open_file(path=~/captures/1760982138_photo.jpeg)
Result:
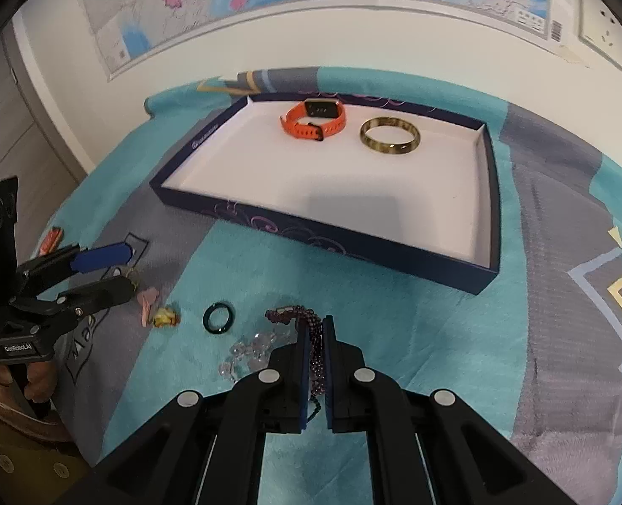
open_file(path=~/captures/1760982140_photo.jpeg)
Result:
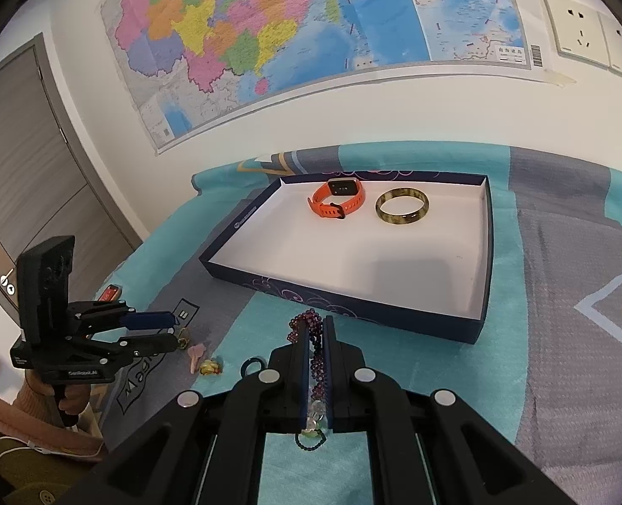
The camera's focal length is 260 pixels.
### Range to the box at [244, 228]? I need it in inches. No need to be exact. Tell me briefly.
14 inches from the camera.

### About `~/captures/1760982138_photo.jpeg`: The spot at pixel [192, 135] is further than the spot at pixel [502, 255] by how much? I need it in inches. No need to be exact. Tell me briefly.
Close to 6 inches.

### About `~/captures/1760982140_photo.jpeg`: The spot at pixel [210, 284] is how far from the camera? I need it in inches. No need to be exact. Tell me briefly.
12 inches, roughly.

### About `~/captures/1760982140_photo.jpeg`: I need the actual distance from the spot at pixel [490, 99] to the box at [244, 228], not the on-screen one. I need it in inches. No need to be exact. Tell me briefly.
Straight line: 15 inches.

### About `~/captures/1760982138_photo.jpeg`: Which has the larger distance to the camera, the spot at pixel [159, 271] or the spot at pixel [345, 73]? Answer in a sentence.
It would be the spot at pixel [345, 73].

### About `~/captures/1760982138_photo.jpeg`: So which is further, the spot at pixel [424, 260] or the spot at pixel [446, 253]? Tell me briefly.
the spot at pixel [446, 253]

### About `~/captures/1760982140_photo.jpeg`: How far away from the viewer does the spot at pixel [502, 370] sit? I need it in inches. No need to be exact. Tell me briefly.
About 5 inches from the camera.

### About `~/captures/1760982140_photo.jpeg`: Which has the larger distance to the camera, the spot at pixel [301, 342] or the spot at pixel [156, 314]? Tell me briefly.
The spot at pixel [156, 314], by depth.

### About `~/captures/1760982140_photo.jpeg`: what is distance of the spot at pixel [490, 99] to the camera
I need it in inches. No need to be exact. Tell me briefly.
Somewhere near 9 inches.

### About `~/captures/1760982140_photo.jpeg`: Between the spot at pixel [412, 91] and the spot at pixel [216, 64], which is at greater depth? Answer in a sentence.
The spot at pixel [216, 64] is further.

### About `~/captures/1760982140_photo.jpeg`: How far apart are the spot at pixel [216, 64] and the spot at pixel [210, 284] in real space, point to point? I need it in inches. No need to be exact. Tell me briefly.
Roughly 16 inches in a straight line.

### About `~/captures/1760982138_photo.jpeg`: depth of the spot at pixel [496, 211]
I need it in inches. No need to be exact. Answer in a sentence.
The spot at pixel [496, 211] sits about 6 inches away.

